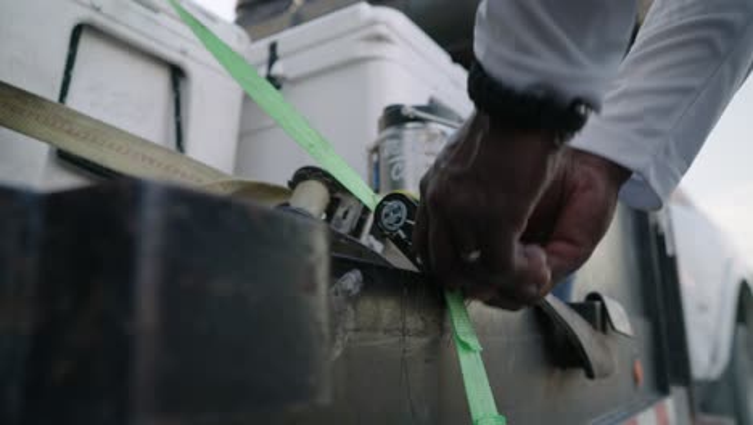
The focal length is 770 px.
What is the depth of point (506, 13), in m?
0.49
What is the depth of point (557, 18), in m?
0.48
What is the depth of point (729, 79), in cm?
68.1
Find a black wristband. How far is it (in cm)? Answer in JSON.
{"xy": [526, 107], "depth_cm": 46.8}
